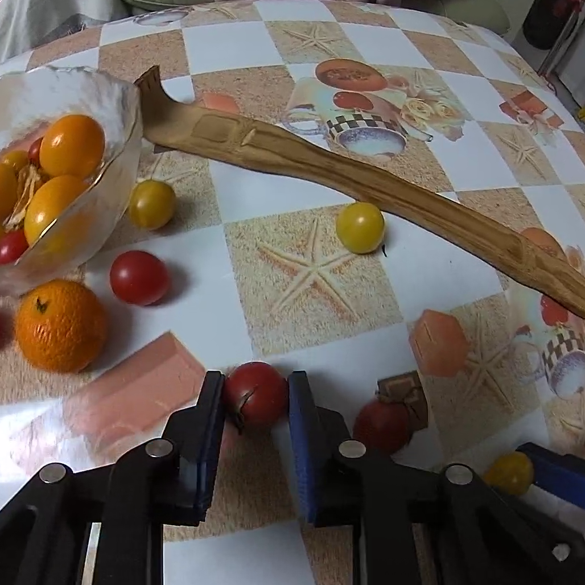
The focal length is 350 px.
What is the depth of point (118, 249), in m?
0.15
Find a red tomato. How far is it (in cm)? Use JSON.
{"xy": [255, 401], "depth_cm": 10.9}
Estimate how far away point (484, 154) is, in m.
0.19
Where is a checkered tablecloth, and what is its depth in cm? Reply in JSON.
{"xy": [310, 45], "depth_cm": 21.7}
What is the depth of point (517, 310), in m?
0.15
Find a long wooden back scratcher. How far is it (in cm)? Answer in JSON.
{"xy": [367, 175], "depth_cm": 16.1}
